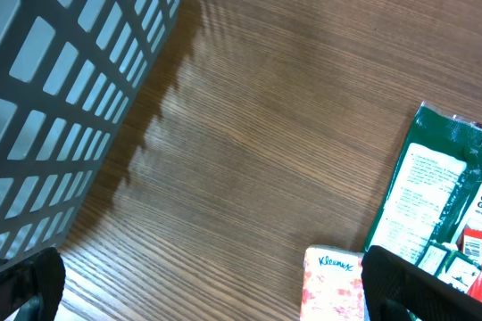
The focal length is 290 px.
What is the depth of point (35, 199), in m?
0.203
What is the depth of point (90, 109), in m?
0.214
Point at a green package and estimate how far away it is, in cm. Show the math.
Position in the image: (437, 174)
Edges: (393, 175), (465, 205)
Span in pixels = √((465 - 393)² + (205 - 175)²) = 78 px
Physical span ≈ 7.1 cm
Depth = focal length × physical span / span in pixels = 290 × 7.1 / 78 = 26.4 cm
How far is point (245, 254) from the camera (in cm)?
29.6
